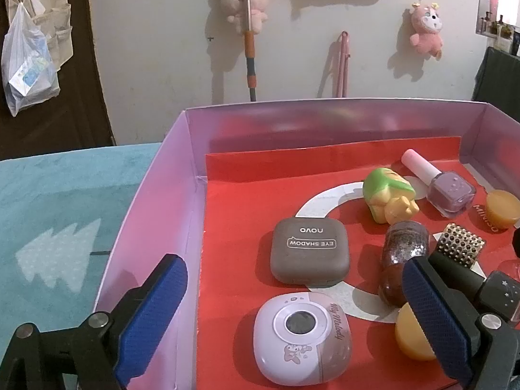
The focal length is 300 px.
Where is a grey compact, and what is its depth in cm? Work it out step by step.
Position in the image: (309, 249)
Opposite edges: (271, 252), (348, 252)
Apparent span = 348 - 271 = 77 px
Actual span ≈ 4.7 cm
Distance = focal length × actual span / apparent span = 300 × 4.7 / 77 = 18.3 cm
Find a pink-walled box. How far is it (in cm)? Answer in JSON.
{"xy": [508, 159], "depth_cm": 24.4}
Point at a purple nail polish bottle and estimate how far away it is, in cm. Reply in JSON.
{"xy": [450, 193], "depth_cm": 21.5}
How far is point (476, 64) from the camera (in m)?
1.21
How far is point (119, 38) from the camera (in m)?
0.98
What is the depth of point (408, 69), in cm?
120.6
